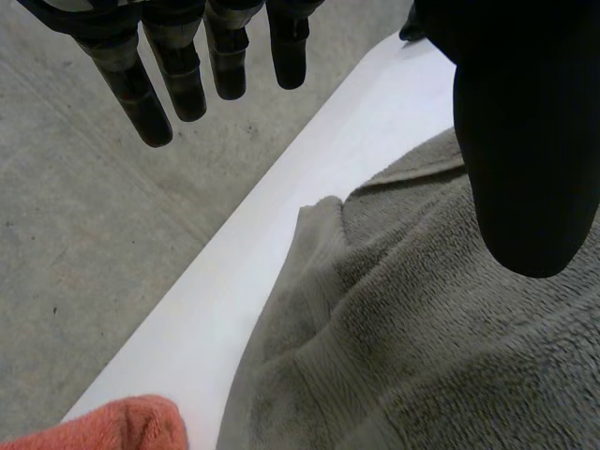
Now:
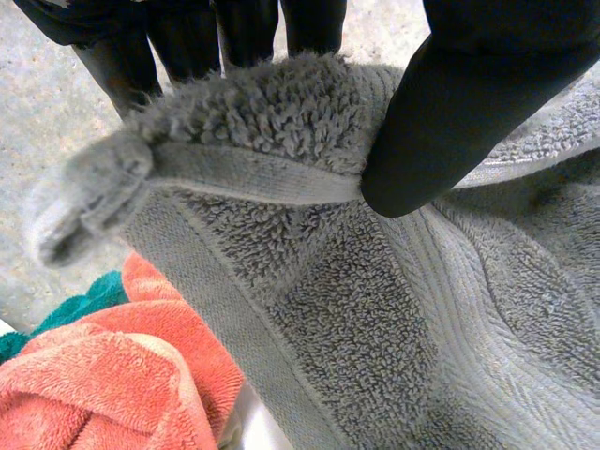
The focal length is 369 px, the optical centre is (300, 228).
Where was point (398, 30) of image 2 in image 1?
[267, 103]
